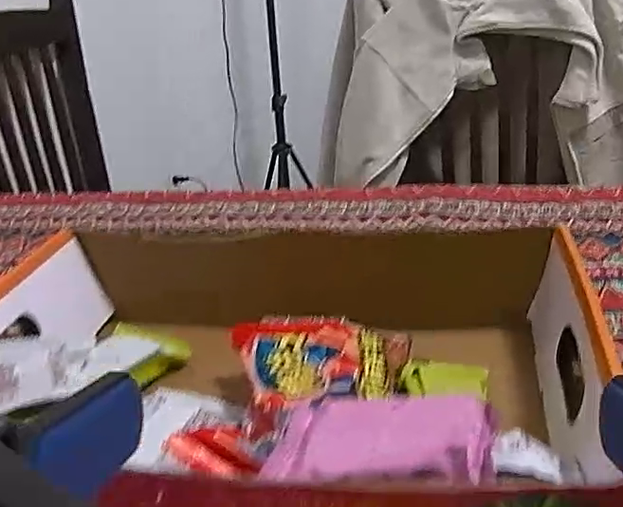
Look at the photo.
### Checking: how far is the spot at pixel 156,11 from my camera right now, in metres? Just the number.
1.546

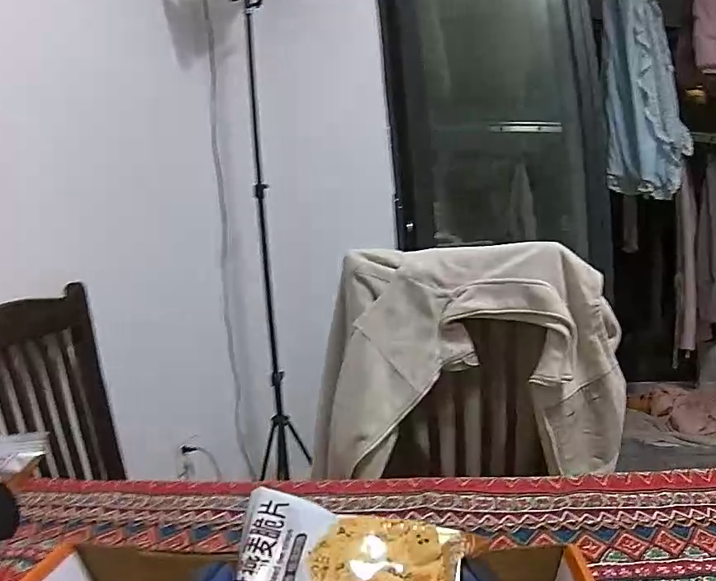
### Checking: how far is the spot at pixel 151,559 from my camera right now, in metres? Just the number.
0.346

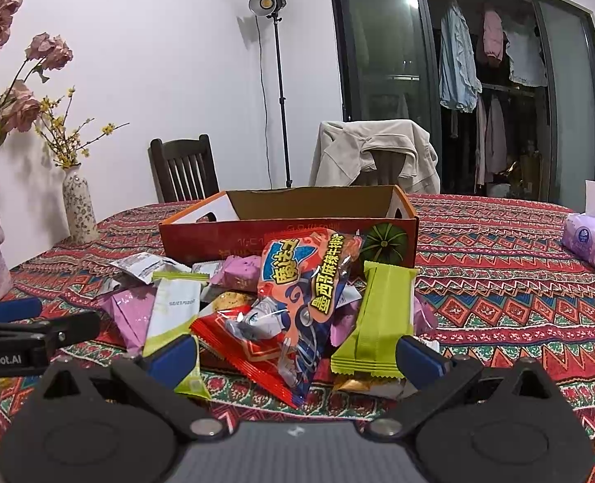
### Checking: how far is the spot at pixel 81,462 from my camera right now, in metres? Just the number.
0.033

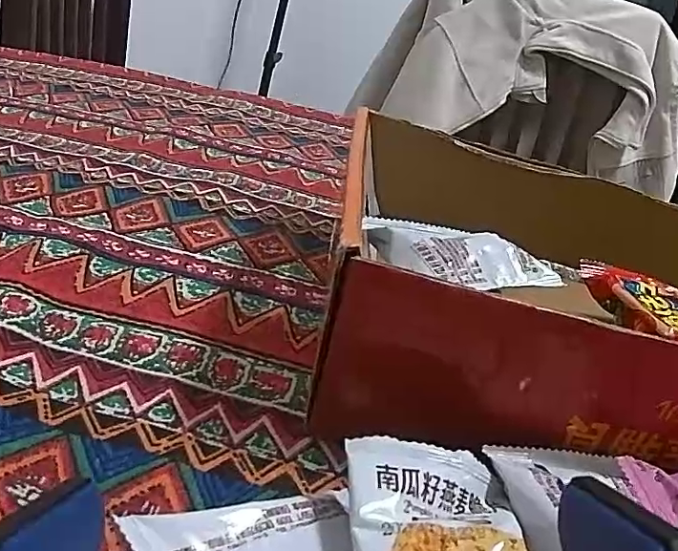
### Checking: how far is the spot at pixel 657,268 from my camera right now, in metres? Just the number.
0.444

